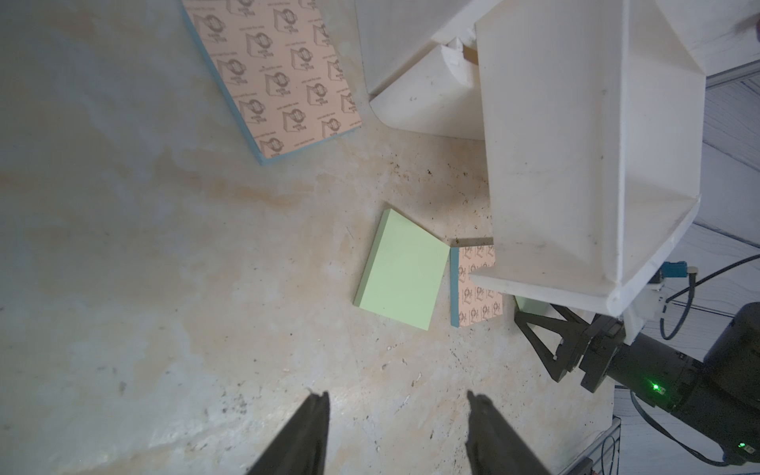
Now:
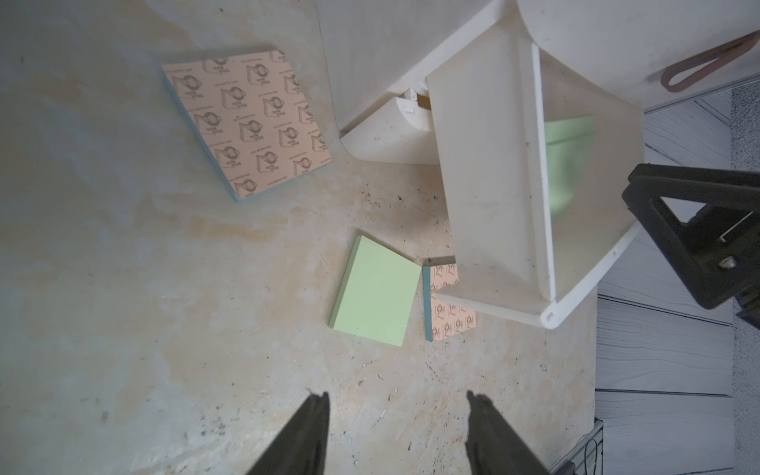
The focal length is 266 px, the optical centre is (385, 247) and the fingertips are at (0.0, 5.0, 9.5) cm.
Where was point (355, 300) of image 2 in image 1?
[382, 278]
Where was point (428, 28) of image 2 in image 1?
out of view
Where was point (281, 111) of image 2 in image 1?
[310, 64]
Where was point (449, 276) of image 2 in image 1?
[477, 258]
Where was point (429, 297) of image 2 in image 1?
[457, 280]
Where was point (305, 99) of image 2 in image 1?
[335, 53]
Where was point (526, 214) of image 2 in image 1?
[593, 180]
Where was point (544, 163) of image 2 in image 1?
[624, 115]
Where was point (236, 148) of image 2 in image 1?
[262, 102]
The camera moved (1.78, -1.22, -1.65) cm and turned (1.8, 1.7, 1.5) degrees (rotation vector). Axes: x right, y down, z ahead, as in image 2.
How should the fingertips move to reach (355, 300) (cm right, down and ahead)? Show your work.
Same point in image 1: (382, 278)
Lens distortion: small
Without the rotation = (382, 278) rotated by (-1.8, -1.7, -1.5) degrees = (375, 287)
Shift in x = 375 − 355 = 20 px
Pixels from centre = 375 − 385 = -10 px
Depth = (focal length × move right − pixels from centre × move ahead) / shift = (266 × 1.78 − (-10) × (-1.65)) / 20 = (473.48 − 16.5) / 20 = 456.98 / 20 = 22.8 cm
Right of the camera ≈ -2.6 cm
Down from the camera ≈ 4.3 cm
Offset = (right, down, depth) − fingertips = (-2.6, 4.3, 22.8) − (0.0, 5.0, 9.5) = (-2.6, -0.7, 13.3) cm
Between the fingers? no
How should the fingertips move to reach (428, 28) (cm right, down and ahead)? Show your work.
Same point in image 1: out of view, so can't triangulate
Estimated depth ≈ 14.6 cm
Right of the camera ≈ 2.4 cm
Down from the camera ≈ -11.3 cm
Offset = (right, down, depth) − fingertips = (2.4, -11.3, 14.6) − (0.0, 5.0, 9.5) = (2.4, -16.3, 5.1) cm
Between the fingers? no
